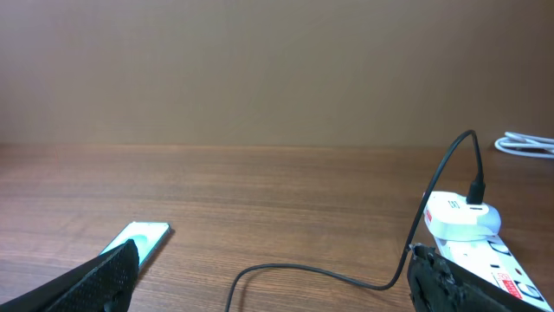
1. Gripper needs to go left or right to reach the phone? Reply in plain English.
It's left for the phone.
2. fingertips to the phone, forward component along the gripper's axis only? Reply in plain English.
23.3 cm in the pointing direction.
